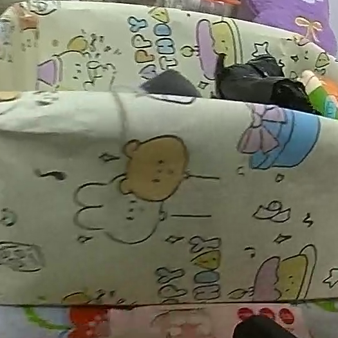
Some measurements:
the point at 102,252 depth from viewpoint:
135 millimetres
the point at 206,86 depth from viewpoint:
266 millimetres
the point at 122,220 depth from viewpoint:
128 millimetres
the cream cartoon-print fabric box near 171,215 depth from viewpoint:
130 millimetres
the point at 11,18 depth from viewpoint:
190 millimetres
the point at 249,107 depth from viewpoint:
115 millimetres
